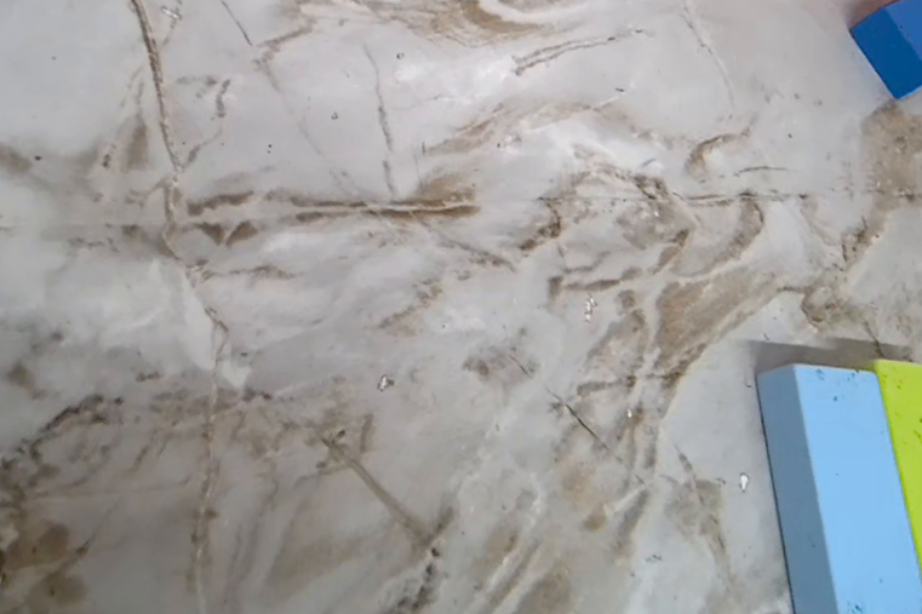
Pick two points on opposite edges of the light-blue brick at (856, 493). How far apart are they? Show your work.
Physical size ≈ 3.3 cm
Edges: (777, 507), (900, 486)
Apparent size = √((900 − 777)² + (507 − 486)²) = 125 px
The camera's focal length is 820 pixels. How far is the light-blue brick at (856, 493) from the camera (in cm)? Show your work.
Distance = focal length × physical size / apparent size = 820 × 3.3 / 125 = 21.6 cm
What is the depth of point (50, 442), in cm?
17.5
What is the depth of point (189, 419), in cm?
18.5
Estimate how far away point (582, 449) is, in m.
0.211
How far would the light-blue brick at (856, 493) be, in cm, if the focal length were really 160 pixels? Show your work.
Distance = focal length × physical size / apparent size = 160 × 3.3 / 125 = 4.2 cm
